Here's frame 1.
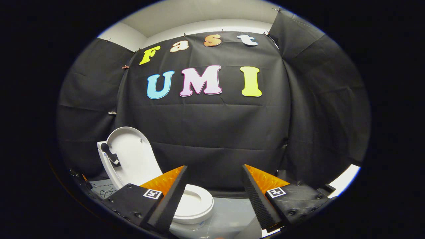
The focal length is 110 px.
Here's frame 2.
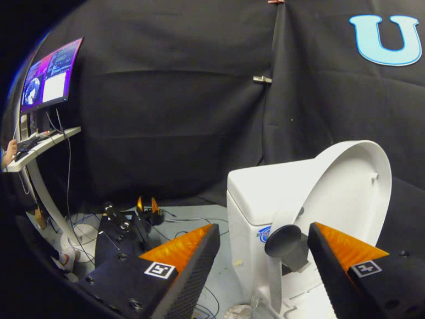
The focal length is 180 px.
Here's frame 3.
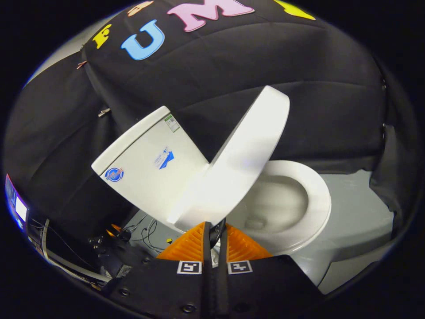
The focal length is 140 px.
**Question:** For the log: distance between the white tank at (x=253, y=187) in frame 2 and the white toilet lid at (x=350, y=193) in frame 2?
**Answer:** approx. 18.0 cm

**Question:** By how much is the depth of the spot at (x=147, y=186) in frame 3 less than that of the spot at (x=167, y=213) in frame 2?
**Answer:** 78.5 cm

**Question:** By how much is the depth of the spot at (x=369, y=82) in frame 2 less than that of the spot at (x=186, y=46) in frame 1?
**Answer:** 50.6 cm

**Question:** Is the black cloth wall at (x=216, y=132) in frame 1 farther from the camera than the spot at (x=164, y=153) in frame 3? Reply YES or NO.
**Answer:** YES

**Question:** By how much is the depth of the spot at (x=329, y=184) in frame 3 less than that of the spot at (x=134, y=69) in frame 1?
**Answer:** 59.6 cm

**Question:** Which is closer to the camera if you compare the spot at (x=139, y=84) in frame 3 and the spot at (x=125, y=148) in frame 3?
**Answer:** the spot at (x=125, y=148) in frame 3

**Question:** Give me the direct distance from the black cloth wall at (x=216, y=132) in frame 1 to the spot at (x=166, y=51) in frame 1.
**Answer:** approx. 131.4 cm

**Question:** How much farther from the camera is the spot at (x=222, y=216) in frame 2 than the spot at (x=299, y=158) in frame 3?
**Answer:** 40.8 cm

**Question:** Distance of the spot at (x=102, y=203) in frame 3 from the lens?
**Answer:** approx. 83.7 cm

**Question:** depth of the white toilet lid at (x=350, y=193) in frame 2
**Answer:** approx. 24.3 cm

